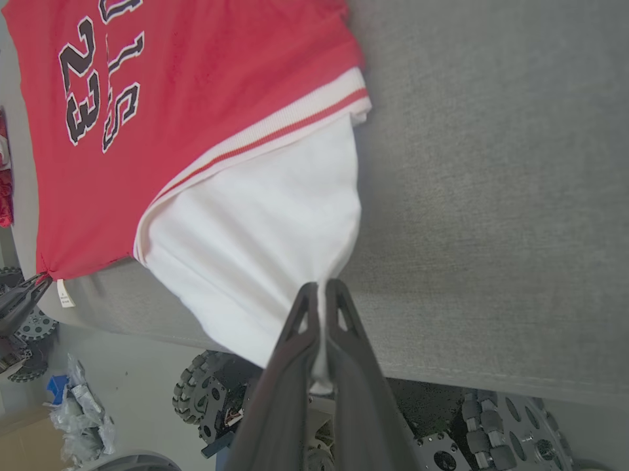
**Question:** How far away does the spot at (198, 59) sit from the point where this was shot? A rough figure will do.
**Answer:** 0.17 m

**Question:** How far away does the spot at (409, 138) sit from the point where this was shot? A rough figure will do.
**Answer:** 0.12 m

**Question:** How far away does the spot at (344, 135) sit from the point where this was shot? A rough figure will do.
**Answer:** 0.13 m

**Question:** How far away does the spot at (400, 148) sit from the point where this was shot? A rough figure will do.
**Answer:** 0.12 m

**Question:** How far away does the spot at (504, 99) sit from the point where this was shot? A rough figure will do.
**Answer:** 0.10 m

